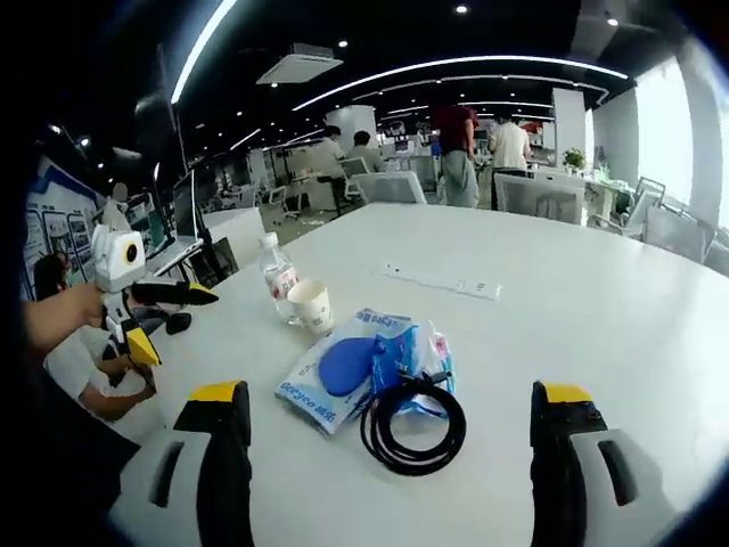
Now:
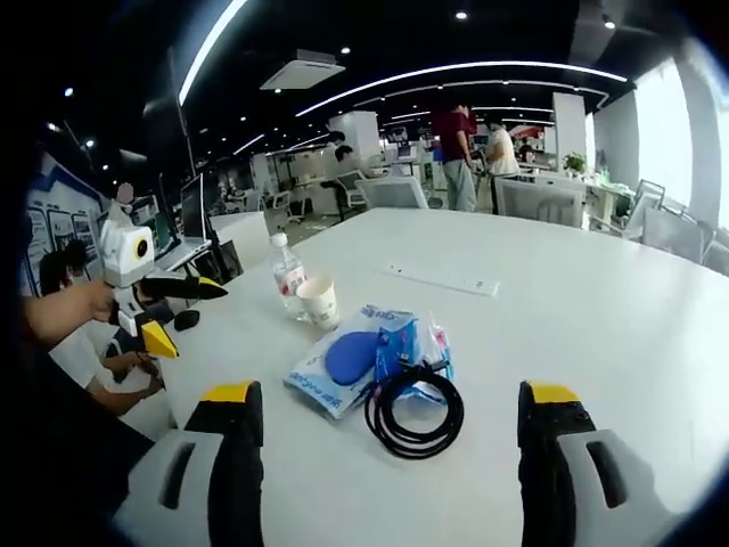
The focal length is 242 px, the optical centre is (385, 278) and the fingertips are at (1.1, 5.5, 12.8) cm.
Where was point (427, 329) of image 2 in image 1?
[427, 339]
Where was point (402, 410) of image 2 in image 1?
[401, 424]
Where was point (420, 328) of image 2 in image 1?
[419, 337]
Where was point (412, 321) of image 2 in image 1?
[411, 328]
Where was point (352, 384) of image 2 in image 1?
[347, 395]
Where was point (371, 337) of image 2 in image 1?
[367, 344]
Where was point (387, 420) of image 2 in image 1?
[384, 437]
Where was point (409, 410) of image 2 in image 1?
[408, 424]
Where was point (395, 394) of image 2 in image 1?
[393, 410]
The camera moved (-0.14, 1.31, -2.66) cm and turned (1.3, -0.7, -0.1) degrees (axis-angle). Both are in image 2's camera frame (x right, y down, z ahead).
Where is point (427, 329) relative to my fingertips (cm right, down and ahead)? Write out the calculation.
Same point in image 1: (427, 339)
Lens distortion: small
Corrected for the turn = (427, 339) rotated by (-1.3, 0.7, 0.1) degrees = (430, 345)
Shift in y = 345 - 329 = 16 px
Pixels from centre = 345 - 278 = 67 px
Depth = (focal length × move down - pixels from centre × move ahead) / shift = (242 × 1.31 - 67 × (-2.66)) / 16 = (317.02 - (-178.22)) / 16 = 495.24 / 16 = 31.0 cm
Right of the camera ≈ 5.6 cm
Down from the camera ≈ 6.7 cm
From the fingertips = (right, down, depth) - fingertips = (5.6, 6.7, 31.0) - (1.1, 5.5, 12.8) = (4.5, 1.2, 18.2) cm
Is that point where the fingertips would close? no
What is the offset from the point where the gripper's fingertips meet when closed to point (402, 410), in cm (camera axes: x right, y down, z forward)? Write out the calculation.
Same point in image 1: (401, 424)
Lens distortion: too large to triangulate
Estimated depth ≈ 28.2 cm
Right of the camera ≈ 2.3 cm
Down from the camera ≈ 17.3 cm
From the fingertips = (right, down, depth) - fingertips = (2.3, 17.3, 28.2) - (1.1, 5.5, 12.8) = (1.2, 11.8, 15.4) cm
Is that point where the fingertips would close? no
